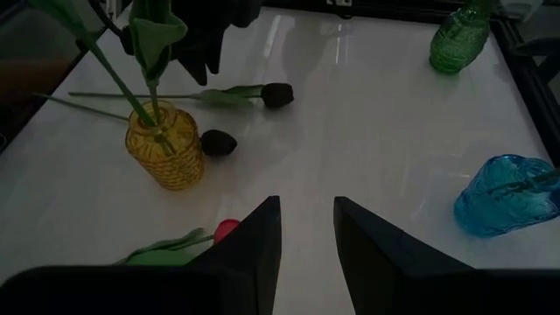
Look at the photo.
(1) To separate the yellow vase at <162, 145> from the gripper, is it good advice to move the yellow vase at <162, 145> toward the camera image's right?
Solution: no
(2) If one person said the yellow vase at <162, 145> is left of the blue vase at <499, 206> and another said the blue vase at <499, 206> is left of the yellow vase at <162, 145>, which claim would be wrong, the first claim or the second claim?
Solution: the second claim
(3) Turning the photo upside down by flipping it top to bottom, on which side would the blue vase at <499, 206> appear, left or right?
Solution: right
